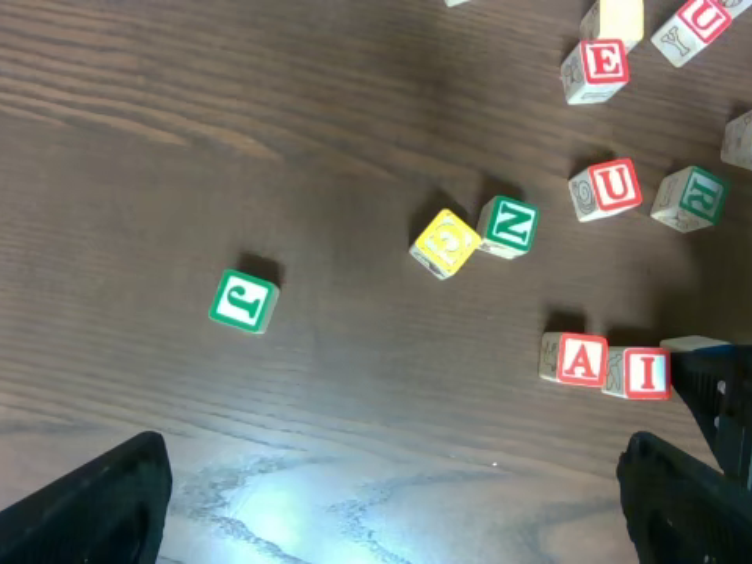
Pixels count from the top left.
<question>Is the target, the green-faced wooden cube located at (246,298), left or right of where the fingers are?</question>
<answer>left</answer>
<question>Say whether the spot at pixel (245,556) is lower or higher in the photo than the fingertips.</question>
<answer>lower</answer>
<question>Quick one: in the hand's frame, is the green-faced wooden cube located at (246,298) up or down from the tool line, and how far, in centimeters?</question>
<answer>6.4 down</answer>
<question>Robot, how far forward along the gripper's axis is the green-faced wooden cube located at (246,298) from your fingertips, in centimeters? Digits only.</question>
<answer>18.6</answer>
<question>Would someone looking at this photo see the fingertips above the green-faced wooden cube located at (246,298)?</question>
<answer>no</answer>
